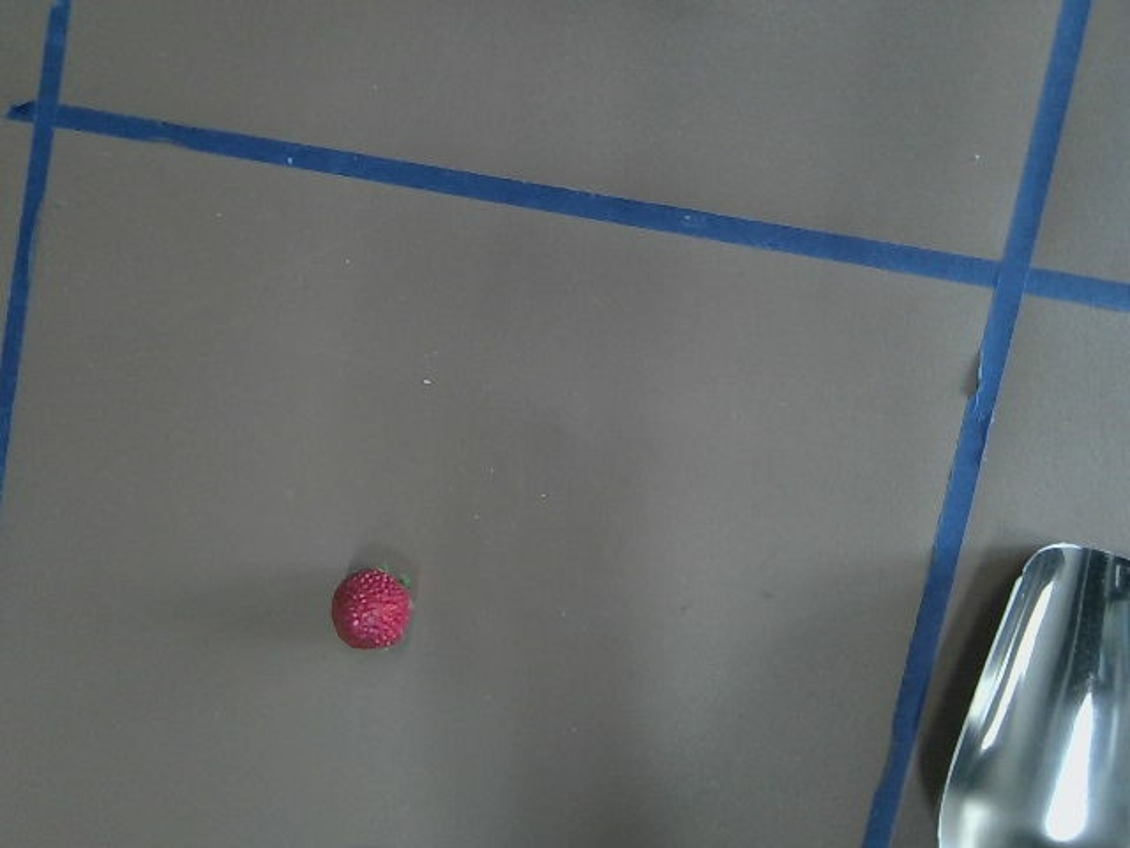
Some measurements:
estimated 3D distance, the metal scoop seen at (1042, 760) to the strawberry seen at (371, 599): 257 mm.
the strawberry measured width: 30 mm.
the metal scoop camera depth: 297 mm.
